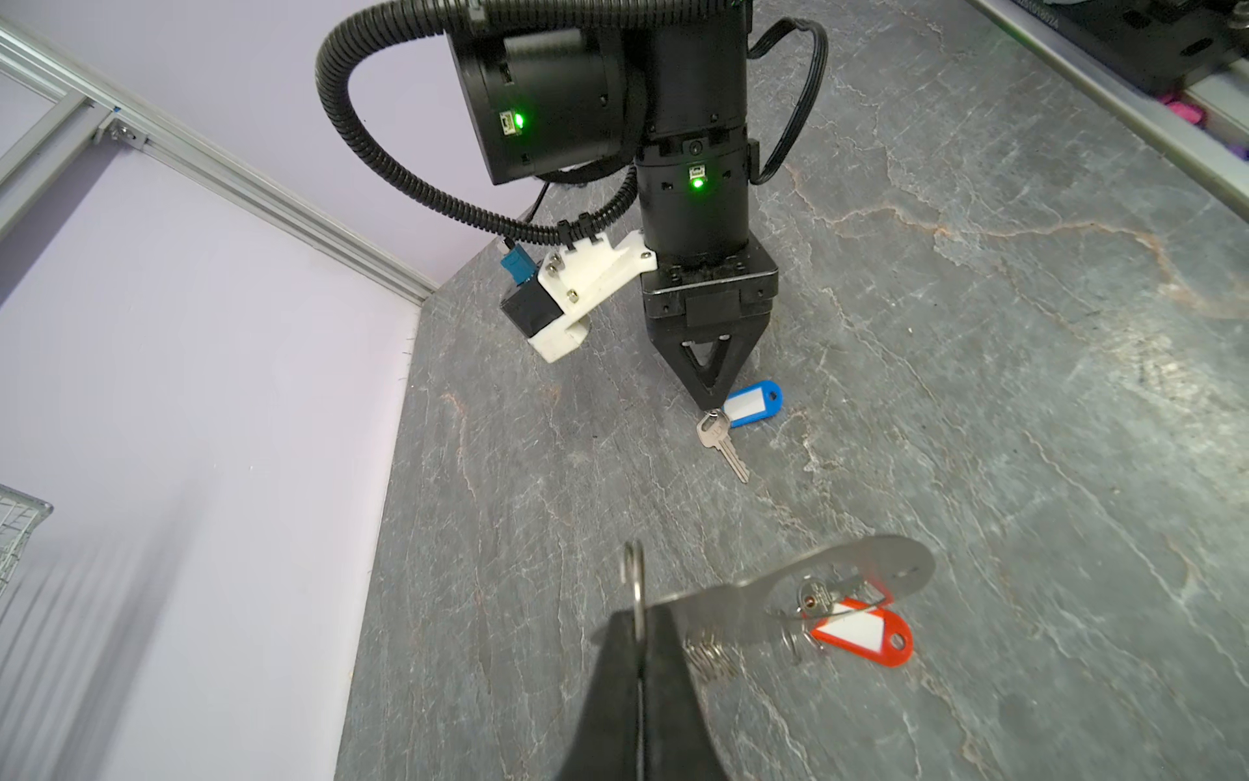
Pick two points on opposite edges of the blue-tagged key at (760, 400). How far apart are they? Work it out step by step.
Actual size ≈ 3.6 cm
Edge pixels: (727, 414), (781, 393)
Size in pixels = √((781 - 727)² + (414 - 393)²) = 58 px
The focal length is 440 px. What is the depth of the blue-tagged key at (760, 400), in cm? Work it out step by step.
Distance from the camera = focal length × actual size / size in pixels = 440 × 3.6 / 58 = 27.3 cm
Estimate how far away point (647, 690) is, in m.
0.071
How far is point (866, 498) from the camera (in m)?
0.229
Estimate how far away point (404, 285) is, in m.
0.737
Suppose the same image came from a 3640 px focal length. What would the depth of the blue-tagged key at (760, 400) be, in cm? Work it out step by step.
Distance from the camera = focal length × actual size / size in pixels = 3640 × 3.6 / 58 = 225.9 cm
